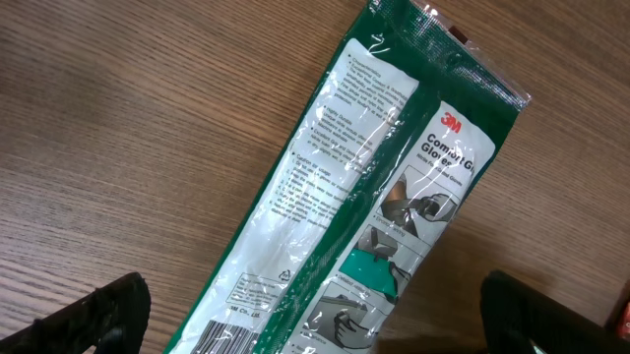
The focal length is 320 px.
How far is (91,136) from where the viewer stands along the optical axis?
183 mm

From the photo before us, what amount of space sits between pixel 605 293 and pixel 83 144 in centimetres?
42.4

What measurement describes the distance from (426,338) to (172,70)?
0.875 feet

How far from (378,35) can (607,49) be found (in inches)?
7.45

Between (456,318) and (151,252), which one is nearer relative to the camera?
(151,252)

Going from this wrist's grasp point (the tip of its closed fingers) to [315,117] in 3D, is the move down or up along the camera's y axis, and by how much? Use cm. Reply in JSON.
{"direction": "up", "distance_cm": 7.0}

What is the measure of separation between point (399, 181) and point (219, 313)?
0.14 metres

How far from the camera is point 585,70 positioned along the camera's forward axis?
239 mm

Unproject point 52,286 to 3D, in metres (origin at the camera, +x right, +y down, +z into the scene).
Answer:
(-0.161, 0.067, 0.194)

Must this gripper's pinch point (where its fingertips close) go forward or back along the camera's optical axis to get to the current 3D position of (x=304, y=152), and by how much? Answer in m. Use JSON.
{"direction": "forward", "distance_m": 0.098}

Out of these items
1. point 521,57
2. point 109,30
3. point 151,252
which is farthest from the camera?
point 521,57

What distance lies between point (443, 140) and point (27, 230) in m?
0.26

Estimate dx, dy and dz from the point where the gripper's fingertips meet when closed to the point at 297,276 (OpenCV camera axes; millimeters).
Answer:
(-11, 32, 116)

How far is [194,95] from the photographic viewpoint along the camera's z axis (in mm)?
190

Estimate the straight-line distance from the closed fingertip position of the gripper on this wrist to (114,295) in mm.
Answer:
52

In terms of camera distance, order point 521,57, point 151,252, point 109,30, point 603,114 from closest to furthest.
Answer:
point 109,30 → point 151,252 → point 521,57 → point 603,114

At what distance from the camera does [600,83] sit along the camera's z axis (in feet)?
0.80

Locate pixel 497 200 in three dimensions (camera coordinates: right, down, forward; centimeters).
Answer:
(13.9, 1.7, 24.3)

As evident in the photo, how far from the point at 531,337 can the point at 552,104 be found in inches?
9.22

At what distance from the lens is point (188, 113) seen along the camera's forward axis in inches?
7.52

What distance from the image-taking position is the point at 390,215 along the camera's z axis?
8.43 inches

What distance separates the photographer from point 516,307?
0.235 ft

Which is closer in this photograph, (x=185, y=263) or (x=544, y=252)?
(x=185, y=263)

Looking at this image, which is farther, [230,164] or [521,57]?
[521,57]

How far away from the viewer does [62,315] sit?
0.07m

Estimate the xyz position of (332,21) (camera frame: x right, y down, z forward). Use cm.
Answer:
(1.0, -9.8, 19.8)

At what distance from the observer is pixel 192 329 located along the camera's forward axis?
0.20 metres
